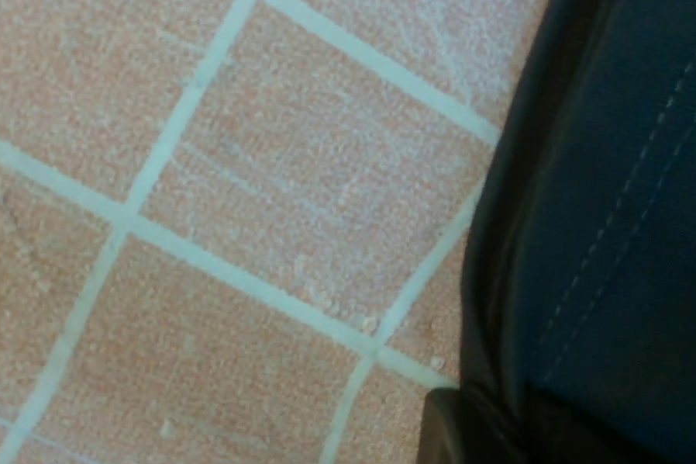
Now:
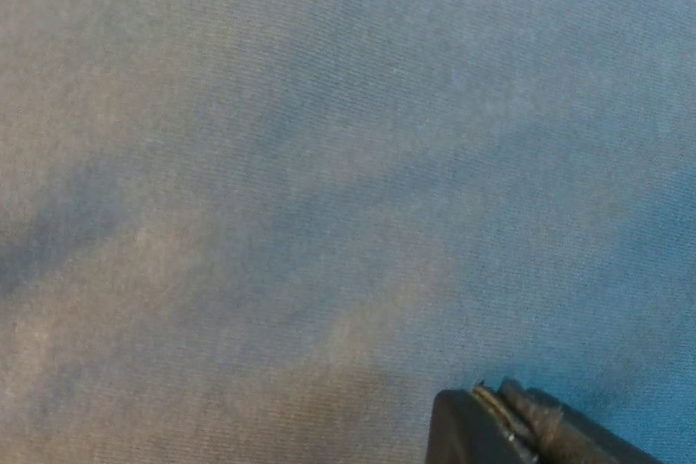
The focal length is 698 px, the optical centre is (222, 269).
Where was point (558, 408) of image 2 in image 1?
on the gripper
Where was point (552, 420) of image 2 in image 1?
on the gripper
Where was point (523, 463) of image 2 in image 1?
on the gripper
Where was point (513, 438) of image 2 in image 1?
on the gripper
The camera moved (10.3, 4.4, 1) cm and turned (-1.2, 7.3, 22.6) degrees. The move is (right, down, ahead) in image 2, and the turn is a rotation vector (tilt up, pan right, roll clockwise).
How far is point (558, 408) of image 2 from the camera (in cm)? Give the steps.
Match in image 1: it moves with the camera, so can't triangulate
Depth by eye ≈ 10.7 cm
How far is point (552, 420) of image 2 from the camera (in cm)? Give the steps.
Match in image 1: it moves with the camera, so can't triangulate
Depth by eye ≈ 10.3 cm
